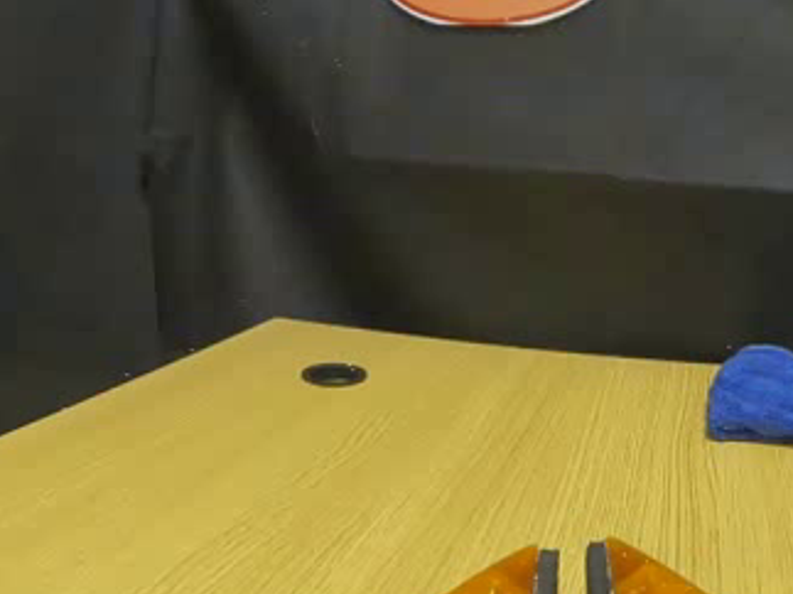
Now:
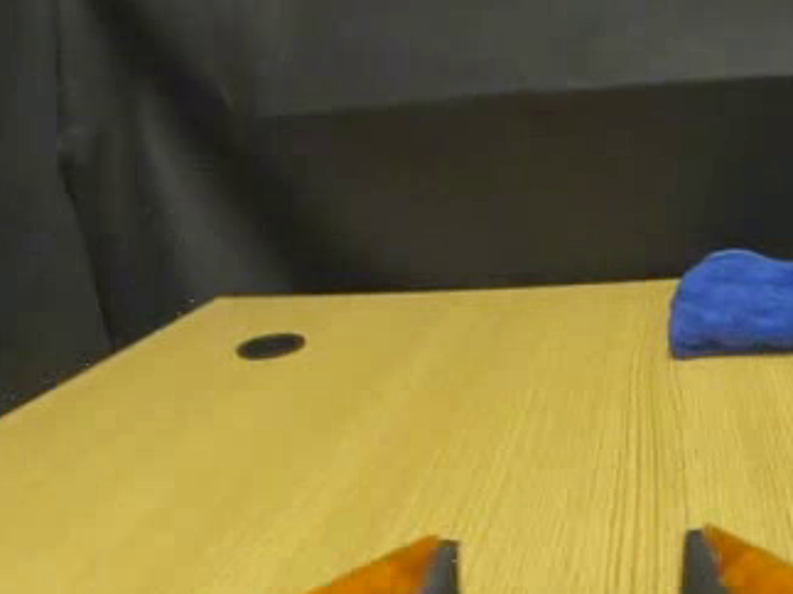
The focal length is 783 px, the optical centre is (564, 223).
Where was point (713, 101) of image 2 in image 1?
[774, 205]
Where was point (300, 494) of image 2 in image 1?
[373, 522]
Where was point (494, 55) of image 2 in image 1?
[580, 133]
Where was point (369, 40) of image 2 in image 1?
[463, 100]
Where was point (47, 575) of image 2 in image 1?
[135, 570]
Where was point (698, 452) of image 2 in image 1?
[729, 525]
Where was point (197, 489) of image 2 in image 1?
[274, 506]
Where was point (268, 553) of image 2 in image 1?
[349, 572]
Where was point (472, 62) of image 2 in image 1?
[558, 137]
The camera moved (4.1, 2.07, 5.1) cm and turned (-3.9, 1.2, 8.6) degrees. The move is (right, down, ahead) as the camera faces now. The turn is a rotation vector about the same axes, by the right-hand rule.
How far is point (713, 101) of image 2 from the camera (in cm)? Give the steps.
In image 1: (774, 205)
Lens distortion: too large to triangulate
Depth ≈ 60.3 cm
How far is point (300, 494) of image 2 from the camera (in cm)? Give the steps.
In image 1: (373, 522)
Lens distortion: too large to triangulate
Depth ≈ 32.7 cm
